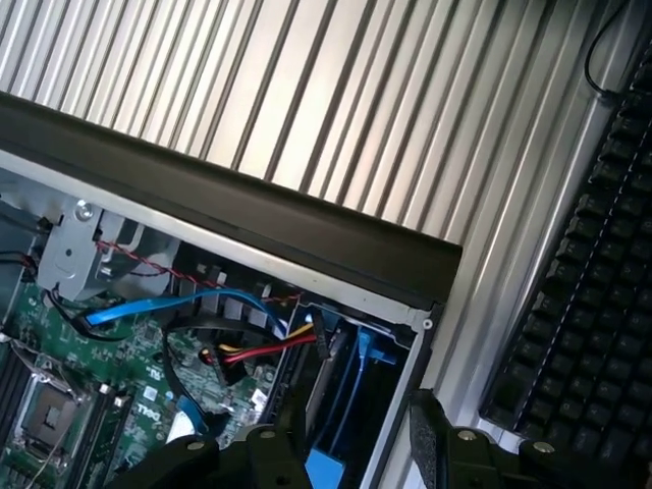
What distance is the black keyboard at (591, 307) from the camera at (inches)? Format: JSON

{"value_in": 12.0}

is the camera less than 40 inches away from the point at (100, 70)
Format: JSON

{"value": true}

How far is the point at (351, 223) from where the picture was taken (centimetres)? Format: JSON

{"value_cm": 21.3}

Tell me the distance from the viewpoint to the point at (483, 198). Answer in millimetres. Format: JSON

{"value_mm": 361}

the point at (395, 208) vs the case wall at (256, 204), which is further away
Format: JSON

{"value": "point at (395, 208)"}

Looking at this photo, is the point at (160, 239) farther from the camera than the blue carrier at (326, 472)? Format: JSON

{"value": true}

